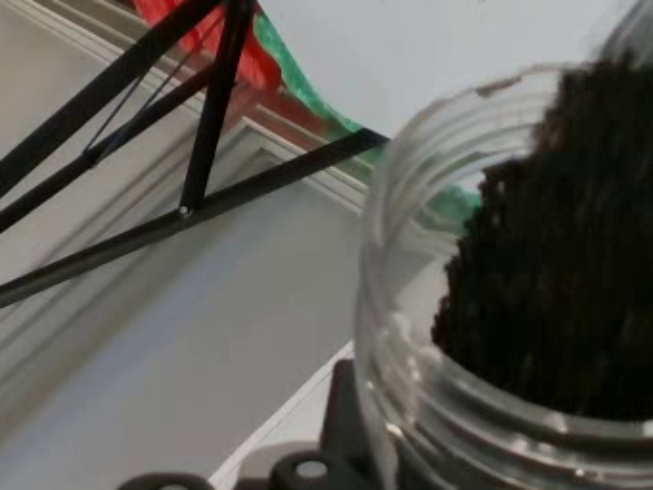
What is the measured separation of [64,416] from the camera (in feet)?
3.339

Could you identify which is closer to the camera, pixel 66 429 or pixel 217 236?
pixel 66 429

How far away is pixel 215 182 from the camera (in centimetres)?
110.6

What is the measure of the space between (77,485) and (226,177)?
1.063 ft

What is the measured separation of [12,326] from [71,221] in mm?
126

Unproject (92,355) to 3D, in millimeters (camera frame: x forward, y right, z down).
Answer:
(1056, -212, 100)

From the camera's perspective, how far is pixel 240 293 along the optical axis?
1.025 meters

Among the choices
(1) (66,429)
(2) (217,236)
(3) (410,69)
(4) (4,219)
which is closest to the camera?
(3) (410,69)

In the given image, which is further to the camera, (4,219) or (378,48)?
(4,219)

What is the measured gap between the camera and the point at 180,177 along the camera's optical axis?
42.98 inches

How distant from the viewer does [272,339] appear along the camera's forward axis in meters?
0.966

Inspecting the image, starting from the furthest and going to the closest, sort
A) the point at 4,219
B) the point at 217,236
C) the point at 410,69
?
the point at 217,236 → the point at 4,219 → the point at 410,69

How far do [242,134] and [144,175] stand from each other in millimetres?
101

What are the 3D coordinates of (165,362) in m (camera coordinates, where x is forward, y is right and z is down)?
(1.006, -0.139, 0.102)

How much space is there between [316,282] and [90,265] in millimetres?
247

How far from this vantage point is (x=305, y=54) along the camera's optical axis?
0.746 metres

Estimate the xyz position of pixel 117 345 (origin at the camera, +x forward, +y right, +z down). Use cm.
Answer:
(104.9, -18.8, 9.1)

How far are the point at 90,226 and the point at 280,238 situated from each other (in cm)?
18.5

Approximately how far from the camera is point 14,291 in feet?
2.589

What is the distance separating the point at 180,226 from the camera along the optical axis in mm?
799

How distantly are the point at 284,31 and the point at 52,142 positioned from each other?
212mm

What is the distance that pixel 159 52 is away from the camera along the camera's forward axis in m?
0.874

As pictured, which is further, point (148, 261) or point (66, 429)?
point (148, 261)
